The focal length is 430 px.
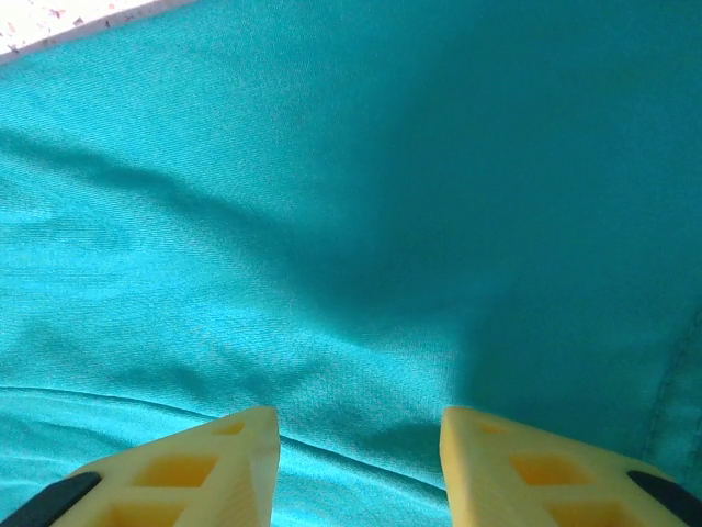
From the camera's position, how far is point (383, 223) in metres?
0.098

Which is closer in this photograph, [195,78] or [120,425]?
[195,78]

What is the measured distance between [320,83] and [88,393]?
0.125 metres

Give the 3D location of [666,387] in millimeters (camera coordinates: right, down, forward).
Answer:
(69, 26, 93)

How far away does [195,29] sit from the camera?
0.094m

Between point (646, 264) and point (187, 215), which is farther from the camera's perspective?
point (187, 215)

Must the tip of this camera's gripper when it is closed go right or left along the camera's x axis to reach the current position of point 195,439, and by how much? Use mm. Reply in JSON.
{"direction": "left", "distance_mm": 29}

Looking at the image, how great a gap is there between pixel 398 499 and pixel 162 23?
14.1 centimetres

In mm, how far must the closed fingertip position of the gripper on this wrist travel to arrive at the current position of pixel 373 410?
27

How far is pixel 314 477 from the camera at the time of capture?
136mm

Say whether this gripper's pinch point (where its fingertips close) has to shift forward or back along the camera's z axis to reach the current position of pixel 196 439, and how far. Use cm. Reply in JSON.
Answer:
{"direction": "back", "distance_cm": 1.9}

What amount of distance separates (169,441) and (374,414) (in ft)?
0.201

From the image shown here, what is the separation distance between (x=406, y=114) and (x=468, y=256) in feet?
0.109

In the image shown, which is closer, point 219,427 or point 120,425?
point 219,427

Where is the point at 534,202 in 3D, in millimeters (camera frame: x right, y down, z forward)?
(37, -13, 87)

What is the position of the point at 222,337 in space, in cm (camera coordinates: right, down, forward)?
(-3.8, 2.0, 12.5)

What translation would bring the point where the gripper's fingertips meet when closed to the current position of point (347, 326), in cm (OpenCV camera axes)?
(-0.3, -1.9, 1.8)

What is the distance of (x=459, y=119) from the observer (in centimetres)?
8.5

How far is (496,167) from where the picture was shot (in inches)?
3.40

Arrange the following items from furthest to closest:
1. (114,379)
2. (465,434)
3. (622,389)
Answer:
(114,379) → (622,389) → (465,434)

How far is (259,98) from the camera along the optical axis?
0.095 m

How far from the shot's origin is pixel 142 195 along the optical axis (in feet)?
0.375

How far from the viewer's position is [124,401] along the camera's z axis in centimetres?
13.8

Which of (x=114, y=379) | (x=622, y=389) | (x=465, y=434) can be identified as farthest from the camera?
(x=114, y=379)

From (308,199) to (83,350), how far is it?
0.324 ft

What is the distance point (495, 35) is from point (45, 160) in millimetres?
119

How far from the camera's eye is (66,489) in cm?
6.0
